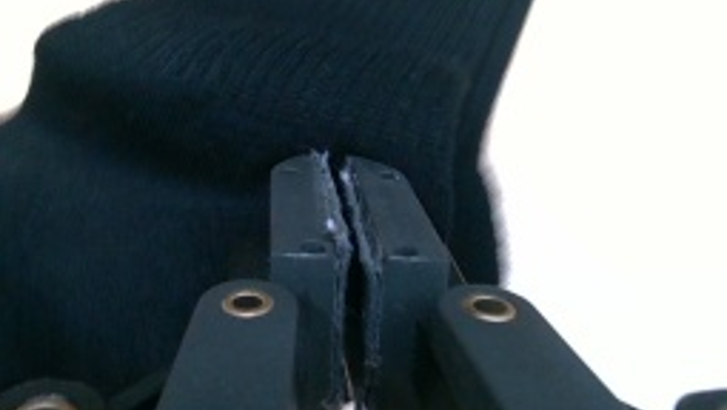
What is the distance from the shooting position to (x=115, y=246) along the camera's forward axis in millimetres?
113

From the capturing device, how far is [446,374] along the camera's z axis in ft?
0.232

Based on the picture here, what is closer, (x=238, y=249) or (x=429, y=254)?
(x=429, y=254)

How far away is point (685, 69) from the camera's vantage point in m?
0.175

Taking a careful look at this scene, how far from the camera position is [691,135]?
0.167m

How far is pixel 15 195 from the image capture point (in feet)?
0.380

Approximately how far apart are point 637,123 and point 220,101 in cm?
10.8

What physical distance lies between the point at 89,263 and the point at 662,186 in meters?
0.133

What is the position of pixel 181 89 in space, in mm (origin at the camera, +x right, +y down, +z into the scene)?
(-35, -22, 114)

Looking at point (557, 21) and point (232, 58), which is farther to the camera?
point (557, 21)

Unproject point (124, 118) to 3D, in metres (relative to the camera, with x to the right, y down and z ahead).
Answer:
(-0.049, -0.018, 0.120)

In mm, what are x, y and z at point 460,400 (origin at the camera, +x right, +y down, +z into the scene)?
(10, 20, 67)

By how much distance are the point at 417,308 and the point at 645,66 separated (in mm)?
126

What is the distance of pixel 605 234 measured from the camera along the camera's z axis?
15.2cm

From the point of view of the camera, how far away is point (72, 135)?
0.129 metres

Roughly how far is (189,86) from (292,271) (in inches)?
2.07

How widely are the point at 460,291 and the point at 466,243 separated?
0.183 ft

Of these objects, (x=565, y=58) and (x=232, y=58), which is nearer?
(x=232, y=58)

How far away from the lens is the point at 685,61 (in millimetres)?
176

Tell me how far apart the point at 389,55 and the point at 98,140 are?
2.60 inches

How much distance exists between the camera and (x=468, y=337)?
2.74 inches

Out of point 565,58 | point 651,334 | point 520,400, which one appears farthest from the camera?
point 565,58

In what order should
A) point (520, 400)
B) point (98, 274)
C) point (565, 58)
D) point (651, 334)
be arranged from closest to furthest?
point (520, 400), point (98, 274), point (651, 334), point (565, 58)
